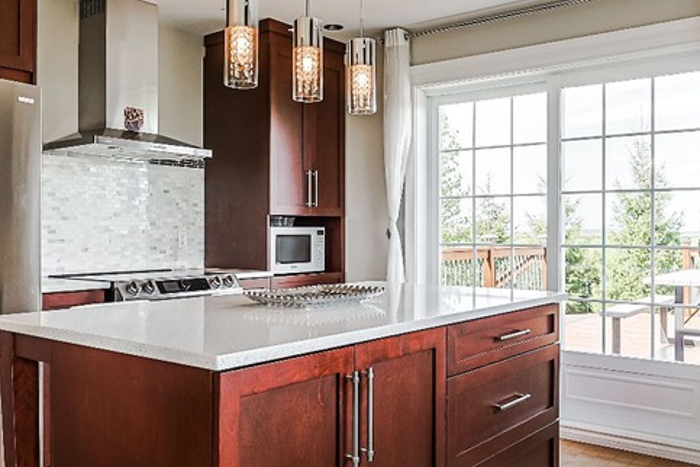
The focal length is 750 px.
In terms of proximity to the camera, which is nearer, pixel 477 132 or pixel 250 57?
pixel 250 57

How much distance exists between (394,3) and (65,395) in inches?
124

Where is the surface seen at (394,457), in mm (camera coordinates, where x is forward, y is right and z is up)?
(1993, 120, -595)

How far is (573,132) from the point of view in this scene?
425 centimetres

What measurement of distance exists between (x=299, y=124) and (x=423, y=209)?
3.23 ft

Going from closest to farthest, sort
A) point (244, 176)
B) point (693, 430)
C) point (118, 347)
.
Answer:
point (118, 347) < point (693, 430) < point (244, 176)

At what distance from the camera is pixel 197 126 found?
4839 millimetres

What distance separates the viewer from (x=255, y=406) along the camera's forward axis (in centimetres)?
157

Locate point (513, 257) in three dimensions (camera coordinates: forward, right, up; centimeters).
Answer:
(453, 99, -14)

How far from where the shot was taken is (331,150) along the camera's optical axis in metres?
4.99

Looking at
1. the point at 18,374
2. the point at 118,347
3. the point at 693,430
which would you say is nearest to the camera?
the point at 118,347

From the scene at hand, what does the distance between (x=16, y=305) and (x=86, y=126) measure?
1322 millimetres

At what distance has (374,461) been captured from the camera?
1.91m

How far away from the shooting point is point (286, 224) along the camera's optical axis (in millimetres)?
4825

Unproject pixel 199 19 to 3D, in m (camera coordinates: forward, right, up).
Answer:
(4.54, -0.91, 1.30)

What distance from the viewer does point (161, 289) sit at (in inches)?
157

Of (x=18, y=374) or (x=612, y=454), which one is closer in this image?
(x=18, y=374)

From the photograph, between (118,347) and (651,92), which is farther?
(651,92)

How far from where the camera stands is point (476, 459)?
235 cm

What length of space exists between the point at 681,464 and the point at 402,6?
9.45ft

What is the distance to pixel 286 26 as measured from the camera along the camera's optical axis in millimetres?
4615

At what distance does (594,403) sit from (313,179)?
85.4 inches

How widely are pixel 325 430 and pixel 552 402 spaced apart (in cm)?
140
